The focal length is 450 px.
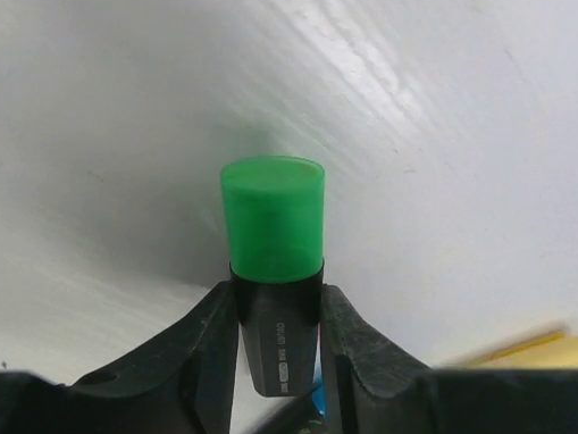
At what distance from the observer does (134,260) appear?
134 millimetres

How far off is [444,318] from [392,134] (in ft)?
0.313

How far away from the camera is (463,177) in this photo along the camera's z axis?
148mm

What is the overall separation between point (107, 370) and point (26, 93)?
2.63 inches

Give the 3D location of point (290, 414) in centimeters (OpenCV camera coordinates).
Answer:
(0.1, 8.7, 19.0)

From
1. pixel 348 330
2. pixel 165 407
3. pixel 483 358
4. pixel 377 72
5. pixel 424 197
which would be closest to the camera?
pixel 165 407

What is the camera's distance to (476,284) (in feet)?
0.593

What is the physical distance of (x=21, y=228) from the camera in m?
0.120

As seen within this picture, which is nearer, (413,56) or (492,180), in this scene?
(413,56)

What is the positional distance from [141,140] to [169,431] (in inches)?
3.03

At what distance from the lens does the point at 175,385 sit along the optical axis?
0.069m

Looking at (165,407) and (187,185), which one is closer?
(165,407)

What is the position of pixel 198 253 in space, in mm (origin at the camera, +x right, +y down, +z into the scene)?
(-28, 12, 139)

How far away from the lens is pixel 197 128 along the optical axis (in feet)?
0.385

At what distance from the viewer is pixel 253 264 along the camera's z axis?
12.2 cm

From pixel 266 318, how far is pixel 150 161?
0.056m

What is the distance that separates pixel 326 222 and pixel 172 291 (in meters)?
0.055

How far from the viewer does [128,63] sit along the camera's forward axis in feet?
0.344

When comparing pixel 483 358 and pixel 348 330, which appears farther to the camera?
pixel 483 358

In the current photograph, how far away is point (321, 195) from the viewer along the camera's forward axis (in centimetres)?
11.7

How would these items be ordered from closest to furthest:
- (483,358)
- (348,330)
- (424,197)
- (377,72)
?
(348,330)
(377,72)
(424,197)
(483,358)

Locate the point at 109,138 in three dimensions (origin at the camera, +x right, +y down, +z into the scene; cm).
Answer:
(-4.5, -2.0, 11.3)

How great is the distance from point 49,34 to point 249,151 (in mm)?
53
